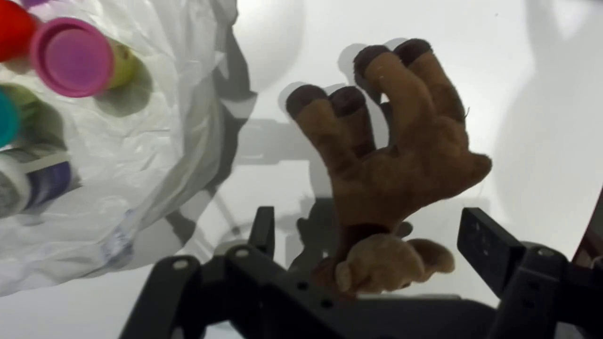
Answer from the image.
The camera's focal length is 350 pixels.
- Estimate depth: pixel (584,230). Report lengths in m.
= 0.322
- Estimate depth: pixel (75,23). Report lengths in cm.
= 22.4
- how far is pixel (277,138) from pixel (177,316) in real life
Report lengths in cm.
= 22.3
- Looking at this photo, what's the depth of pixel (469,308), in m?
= 0.093
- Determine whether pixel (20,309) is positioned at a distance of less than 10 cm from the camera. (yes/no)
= No
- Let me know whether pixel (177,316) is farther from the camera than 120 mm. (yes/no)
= No
